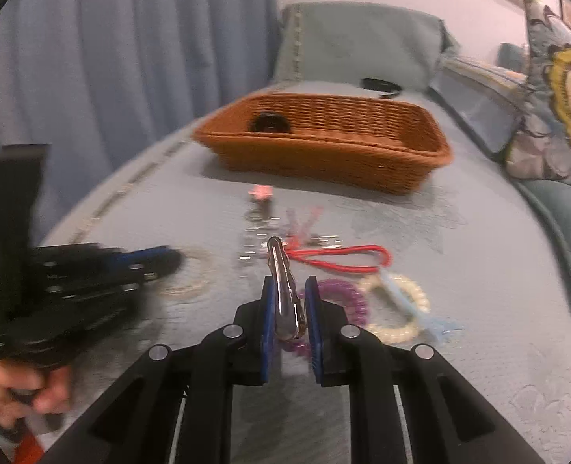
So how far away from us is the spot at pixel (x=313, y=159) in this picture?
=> 231 millimetres.
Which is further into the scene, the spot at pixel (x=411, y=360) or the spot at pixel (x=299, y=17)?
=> The spot at pixel (x=299, y=17).
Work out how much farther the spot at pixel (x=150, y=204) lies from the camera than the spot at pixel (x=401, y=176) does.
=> 51 millimetres.
